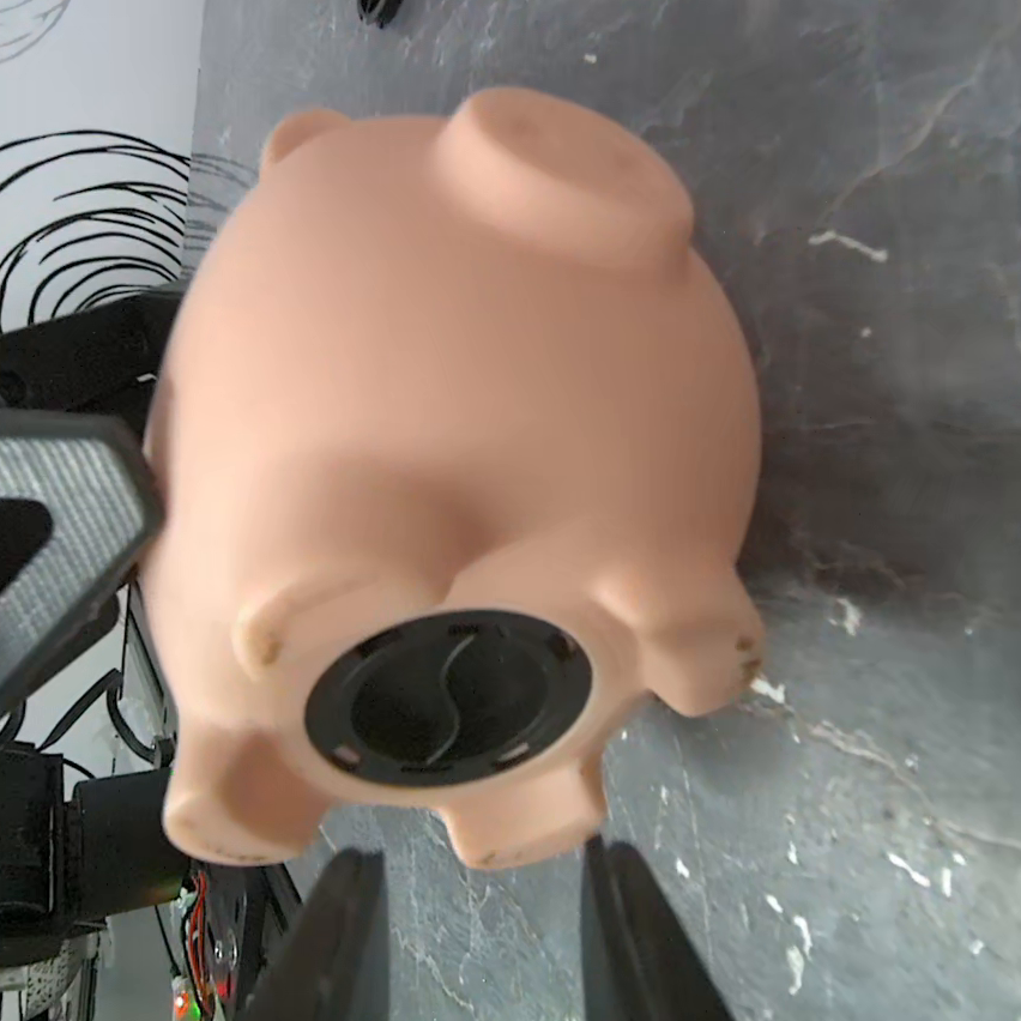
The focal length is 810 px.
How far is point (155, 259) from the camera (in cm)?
67.4
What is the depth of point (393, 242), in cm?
10.5
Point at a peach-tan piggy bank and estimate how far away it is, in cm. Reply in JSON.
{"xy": [452, 440], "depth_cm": 9.9}
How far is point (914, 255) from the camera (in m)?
0.126
